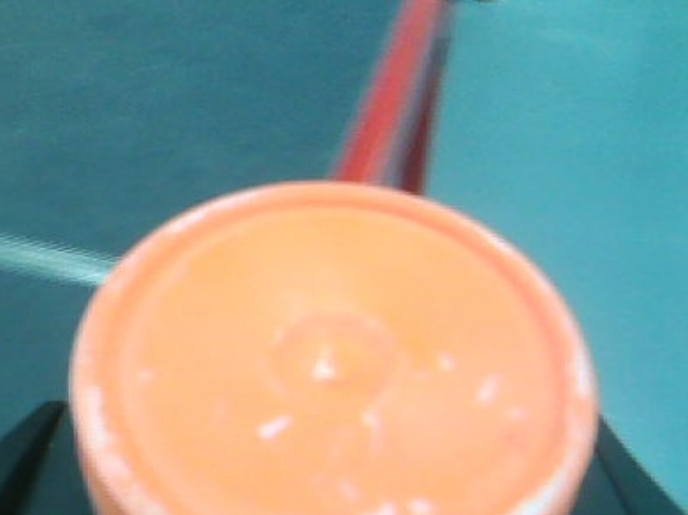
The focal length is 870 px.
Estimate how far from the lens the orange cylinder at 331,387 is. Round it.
9 cm
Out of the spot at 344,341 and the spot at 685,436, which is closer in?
The spot at 344,341
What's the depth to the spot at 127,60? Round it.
78 cm
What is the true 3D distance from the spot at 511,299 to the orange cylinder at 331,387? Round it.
2 cm
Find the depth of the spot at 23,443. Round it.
10 cm
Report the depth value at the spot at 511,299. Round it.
9 cm
